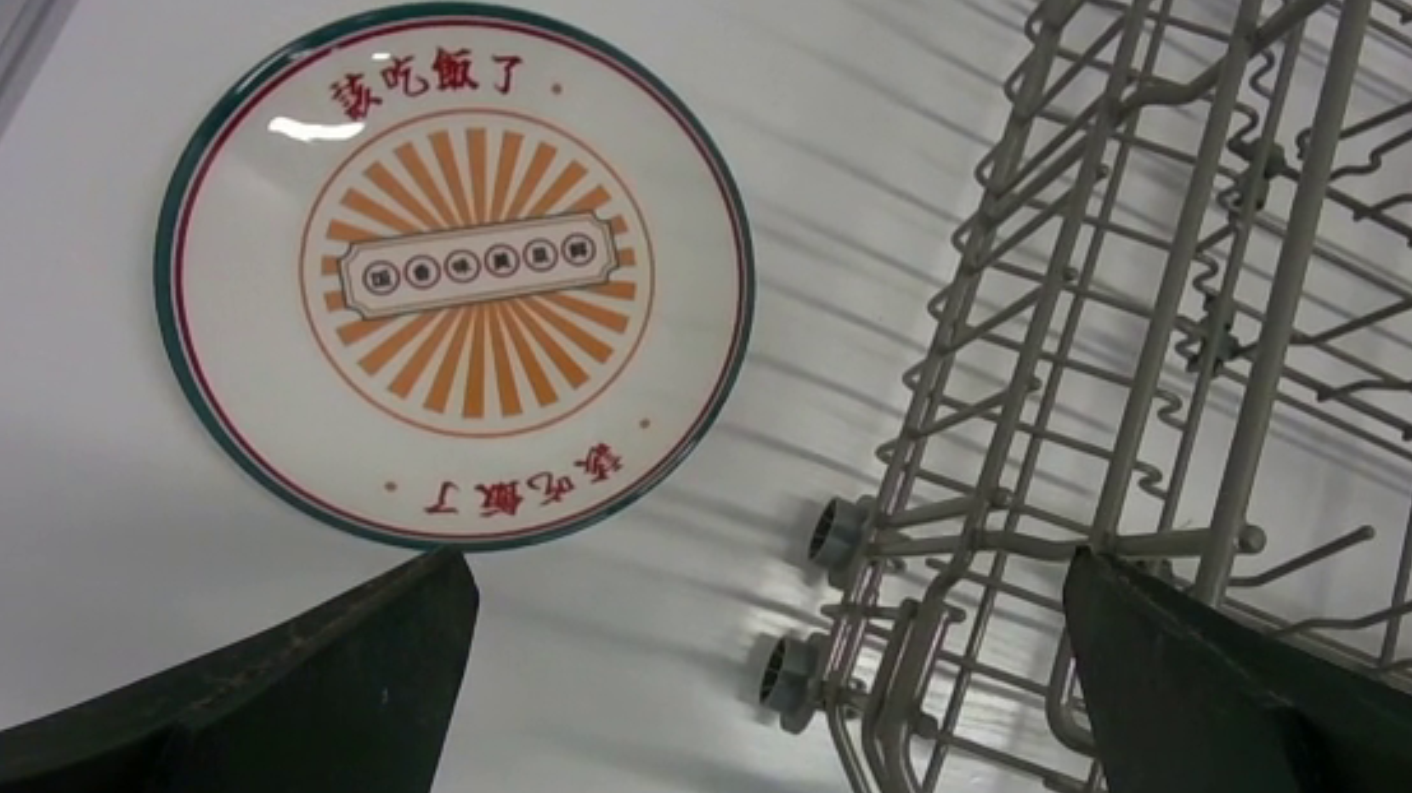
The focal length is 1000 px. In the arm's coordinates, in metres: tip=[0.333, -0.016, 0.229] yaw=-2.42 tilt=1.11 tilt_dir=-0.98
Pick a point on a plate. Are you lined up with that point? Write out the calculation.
Plate: at (457, 276)
Where the gripper would land if lowered straight down: (631, 629)
Gap right in the picture ≈ -0.067 m
Gap up in the picture ≈ 0.125 m
Picture right, in the arm's axes = (cos(yaw), sin(yaw)) = (cos(-2.42), sin(-2.42)) = (-0.751, -0.661)
Picture up, in the arm's axes = (-sin(yaw), cos(yaw)) = (0.661, -0.751)
Move = gap right * picture right + gap up * picture up = -0.067 * (-0.751, -0.661) + 0.125 * (0.661, -0.751) = (0.133, -0.050) m
New position = tip + move = (0.333, -0.016) + (0.133, -0.050) = (0.466, -0.066) m
Length of the move = sqrt(0.133^2 + (-0.050)^2) = 0.142 m
Lined up (within 0.02 m)? 0.142 >= 0.02, so no
